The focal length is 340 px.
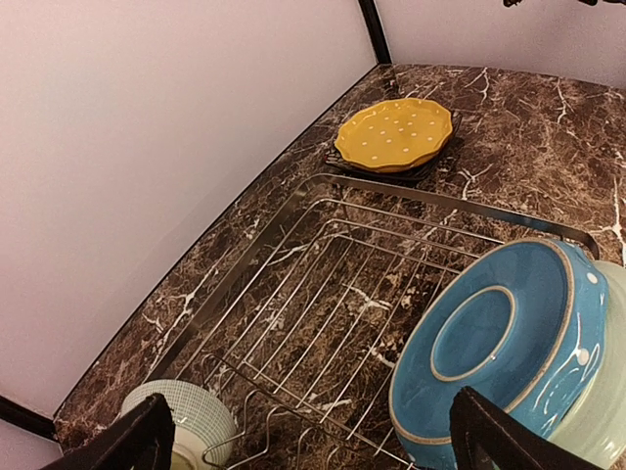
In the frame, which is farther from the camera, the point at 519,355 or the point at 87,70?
the point at 87,70

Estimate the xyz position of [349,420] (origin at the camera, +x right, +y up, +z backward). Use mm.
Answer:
(44, -179, -290)

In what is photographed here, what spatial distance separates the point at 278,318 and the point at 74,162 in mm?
373

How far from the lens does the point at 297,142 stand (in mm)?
669

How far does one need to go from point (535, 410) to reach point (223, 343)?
0.36 metres

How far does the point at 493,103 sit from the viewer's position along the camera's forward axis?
0.53 meters

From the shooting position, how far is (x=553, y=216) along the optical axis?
0.34m

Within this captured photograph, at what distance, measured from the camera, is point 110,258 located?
48.7 centimetres

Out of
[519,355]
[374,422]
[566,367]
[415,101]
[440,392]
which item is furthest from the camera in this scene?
[415,101]

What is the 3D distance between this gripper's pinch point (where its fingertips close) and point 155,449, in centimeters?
5.0

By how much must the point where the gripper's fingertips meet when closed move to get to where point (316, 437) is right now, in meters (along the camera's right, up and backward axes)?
(0.009, -0.143, -0.197)

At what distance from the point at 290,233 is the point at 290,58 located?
39.9 cm

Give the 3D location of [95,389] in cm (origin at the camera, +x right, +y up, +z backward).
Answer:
(-33.8, -24.6, -42.9)

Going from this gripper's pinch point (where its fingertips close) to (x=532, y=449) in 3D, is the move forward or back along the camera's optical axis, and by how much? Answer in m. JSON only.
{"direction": "back", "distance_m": 0.040}

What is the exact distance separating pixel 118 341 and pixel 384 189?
492mm

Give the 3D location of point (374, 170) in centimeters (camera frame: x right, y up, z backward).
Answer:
(10.2, 9.6, -48.0)

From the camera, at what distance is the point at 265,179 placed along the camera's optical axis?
0.62 metres

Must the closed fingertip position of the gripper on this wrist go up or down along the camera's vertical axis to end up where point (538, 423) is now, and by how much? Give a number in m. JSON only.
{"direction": "down", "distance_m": 0.039}

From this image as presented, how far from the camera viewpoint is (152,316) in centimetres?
49.1

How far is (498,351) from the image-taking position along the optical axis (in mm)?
172

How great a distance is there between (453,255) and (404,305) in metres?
0.09

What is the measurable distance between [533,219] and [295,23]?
0.59 m

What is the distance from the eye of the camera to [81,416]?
400mm

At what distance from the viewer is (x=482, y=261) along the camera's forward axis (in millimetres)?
262

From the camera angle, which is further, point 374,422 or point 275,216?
point 275,216

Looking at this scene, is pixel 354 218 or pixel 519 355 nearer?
pixel 519 355

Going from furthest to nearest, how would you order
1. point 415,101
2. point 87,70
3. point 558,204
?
point 415,101
point 87,70
point 558,204
